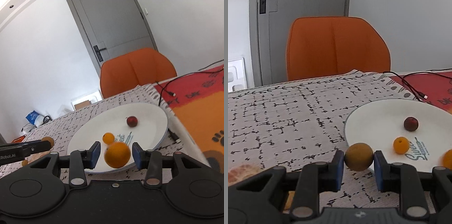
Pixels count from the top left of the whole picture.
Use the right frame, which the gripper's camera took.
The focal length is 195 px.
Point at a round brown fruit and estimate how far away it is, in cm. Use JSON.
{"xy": [358, 157], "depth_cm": 14.3}
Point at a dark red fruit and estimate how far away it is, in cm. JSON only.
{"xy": [410, 123], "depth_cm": 32.5}
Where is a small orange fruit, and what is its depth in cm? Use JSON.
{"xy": [401, 145], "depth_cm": 27.2}
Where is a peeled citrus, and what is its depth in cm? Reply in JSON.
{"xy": [240, 171], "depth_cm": 20.2}
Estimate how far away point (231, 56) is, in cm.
131.4
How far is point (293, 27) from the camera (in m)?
0.654
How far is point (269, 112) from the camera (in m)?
0.349
